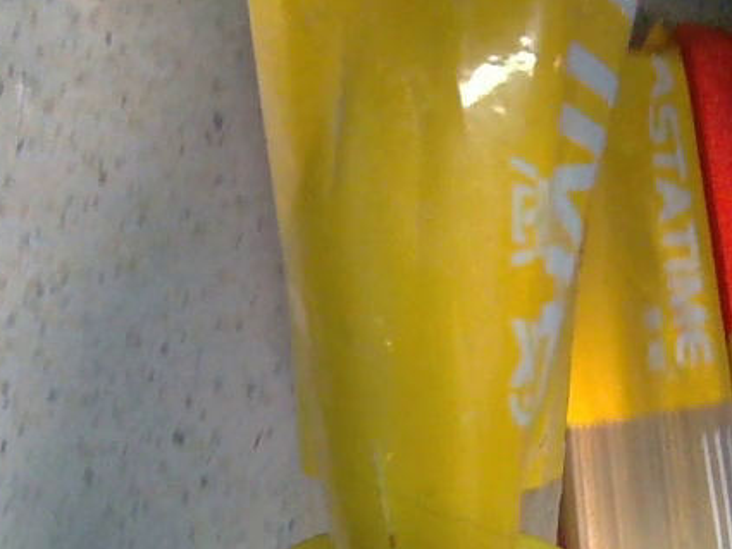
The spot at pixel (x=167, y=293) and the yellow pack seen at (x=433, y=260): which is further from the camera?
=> the spot at pixel (x=167, y=293)
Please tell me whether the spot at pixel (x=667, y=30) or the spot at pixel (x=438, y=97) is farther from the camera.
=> the spot at pixel (x=667, y=30)
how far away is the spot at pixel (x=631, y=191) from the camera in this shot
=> 0.238 m
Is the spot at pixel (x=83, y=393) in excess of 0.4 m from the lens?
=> no
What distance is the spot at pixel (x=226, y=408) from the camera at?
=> 0.218 m
